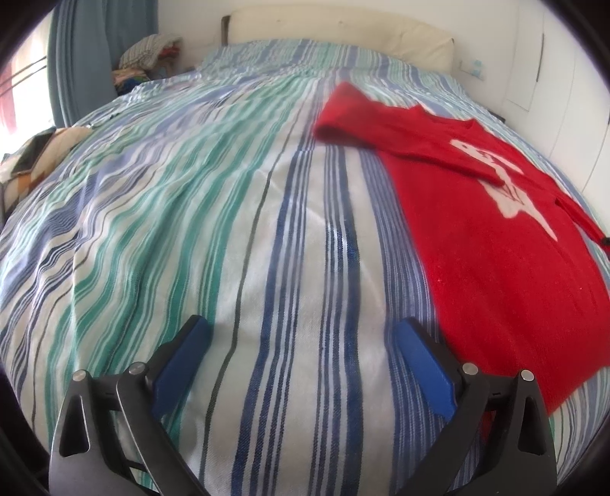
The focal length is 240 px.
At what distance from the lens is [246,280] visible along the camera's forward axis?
0.108 meters

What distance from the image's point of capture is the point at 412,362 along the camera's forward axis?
7.9 centimetres

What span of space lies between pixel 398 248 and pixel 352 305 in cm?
4.8

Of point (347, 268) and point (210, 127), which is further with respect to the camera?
point (210, 127)

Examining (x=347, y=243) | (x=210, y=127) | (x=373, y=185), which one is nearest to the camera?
(x=347, y=243)

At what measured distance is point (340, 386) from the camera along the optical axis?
78 mm

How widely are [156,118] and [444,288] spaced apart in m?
0.468

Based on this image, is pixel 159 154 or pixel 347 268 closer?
pixel 347 268

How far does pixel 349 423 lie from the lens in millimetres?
68

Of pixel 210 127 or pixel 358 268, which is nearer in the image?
pixel 358 268

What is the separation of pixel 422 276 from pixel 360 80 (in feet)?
3.020

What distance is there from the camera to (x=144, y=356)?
79mm

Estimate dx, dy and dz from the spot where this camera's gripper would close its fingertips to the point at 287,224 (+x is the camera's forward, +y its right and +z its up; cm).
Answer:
(0.3, -0.7, 5.1)

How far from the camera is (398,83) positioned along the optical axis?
0.806m

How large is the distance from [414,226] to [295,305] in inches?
3.70

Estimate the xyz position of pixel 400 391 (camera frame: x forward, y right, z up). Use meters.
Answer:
(0.075, 0.040, -0.056)

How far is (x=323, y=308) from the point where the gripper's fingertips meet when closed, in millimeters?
33

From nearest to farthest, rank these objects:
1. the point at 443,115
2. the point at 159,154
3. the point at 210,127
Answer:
the point at 159,154
the point at 210,127
the point at 443,115

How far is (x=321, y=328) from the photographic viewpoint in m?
0.094

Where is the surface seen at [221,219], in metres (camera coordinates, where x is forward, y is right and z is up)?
(0.134, -0.047, 0.019)

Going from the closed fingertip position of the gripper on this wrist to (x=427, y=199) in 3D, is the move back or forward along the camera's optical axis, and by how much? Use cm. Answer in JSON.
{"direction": "forward", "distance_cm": 3.0}

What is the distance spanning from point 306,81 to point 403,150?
0.450m

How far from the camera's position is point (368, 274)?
0.113 meters

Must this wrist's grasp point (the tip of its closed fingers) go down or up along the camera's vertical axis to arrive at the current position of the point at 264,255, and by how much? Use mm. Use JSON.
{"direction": "up", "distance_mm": 33}

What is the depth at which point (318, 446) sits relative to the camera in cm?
6.2

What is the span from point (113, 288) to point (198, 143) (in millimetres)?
176

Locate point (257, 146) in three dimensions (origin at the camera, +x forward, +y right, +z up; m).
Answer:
(0.204, -0.040, 0.100)
